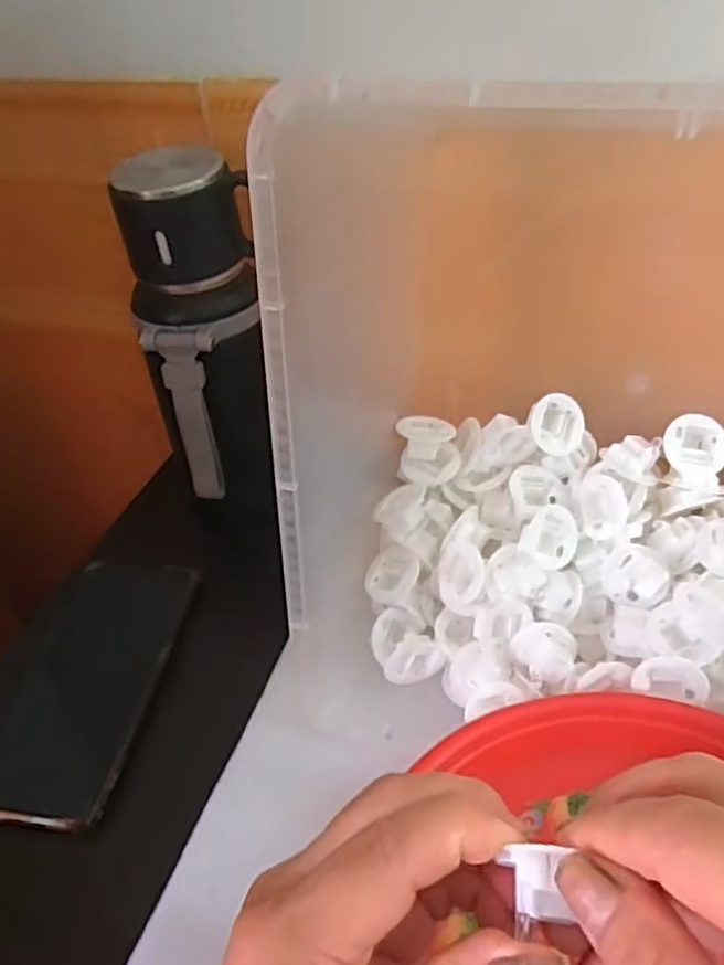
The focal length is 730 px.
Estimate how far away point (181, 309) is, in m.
0.42
